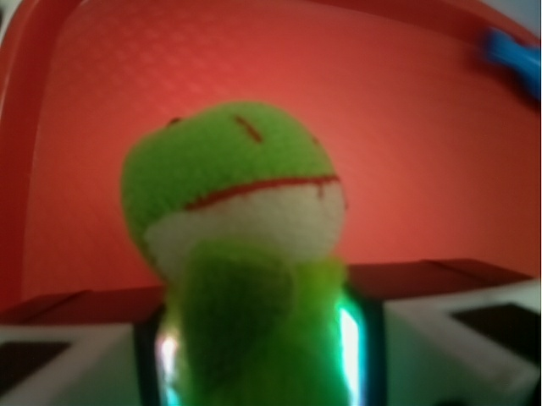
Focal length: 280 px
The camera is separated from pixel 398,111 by 0.125 m.
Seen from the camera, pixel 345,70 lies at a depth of 0.123 m.
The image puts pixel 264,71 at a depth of 0.120 m.
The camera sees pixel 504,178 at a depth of 0.131 m.
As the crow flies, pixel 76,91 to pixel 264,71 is 0.081 m.
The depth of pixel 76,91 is 0.113 m.
